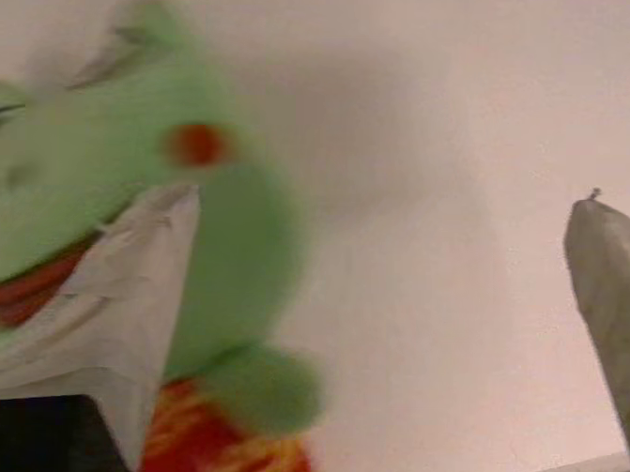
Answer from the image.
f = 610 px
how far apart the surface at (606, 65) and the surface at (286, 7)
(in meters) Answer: Around 0.139 m.
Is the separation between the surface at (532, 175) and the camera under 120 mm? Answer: No.
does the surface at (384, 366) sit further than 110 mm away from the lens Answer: Yes.
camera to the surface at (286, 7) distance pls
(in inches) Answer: 10.1 in from the camera.
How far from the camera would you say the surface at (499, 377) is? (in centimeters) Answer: Depth: 22.3 cm.
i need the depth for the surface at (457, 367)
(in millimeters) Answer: About 223 mm from the camera.
